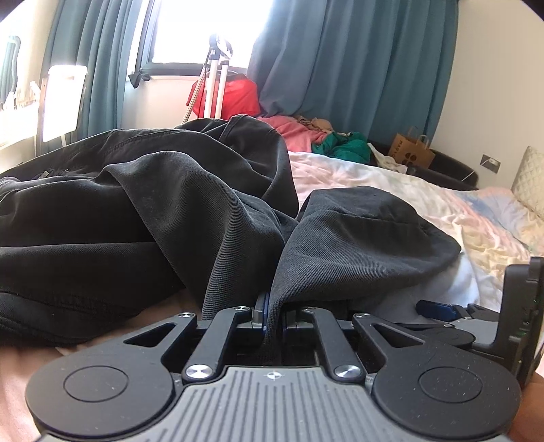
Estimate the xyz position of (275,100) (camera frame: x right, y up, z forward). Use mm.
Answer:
(-4, 853, 1440)

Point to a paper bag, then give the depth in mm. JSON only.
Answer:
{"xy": [411, 150], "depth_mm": 1499}

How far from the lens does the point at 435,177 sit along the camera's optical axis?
1087mm

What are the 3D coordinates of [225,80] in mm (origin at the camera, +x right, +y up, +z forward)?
(-259, 790, 1090)

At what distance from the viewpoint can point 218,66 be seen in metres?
1.003

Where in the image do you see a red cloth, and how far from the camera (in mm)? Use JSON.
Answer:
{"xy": [238, 95], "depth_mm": 1166}

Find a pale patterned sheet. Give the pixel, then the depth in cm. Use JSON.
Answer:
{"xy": [408, 190], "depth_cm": 58.2}

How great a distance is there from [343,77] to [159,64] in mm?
1278

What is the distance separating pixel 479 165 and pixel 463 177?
0.537 ft

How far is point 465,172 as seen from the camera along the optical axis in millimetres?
1347

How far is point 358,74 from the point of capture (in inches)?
55.66

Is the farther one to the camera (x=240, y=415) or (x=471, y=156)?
(x=471, y=156)

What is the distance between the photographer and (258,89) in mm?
1429

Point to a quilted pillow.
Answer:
(530, 177)

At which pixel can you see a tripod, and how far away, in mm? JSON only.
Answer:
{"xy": [221, 89], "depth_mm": 1091}

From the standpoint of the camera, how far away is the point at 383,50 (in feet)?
4.252

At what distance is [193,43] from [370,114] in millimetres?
1356

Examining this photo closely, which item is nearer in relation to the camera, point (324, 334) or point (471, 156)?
point (324, 334)

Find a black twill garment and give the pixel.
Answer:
[170,204]

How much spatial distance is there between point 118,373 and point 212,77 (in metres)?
1.235

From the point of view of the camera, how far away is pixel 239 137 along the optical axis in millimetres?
421

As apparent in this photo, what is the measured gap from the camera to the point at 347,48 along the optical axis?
132.4 centimetres

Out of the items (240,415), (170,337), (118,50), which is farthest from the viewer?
(118,50)
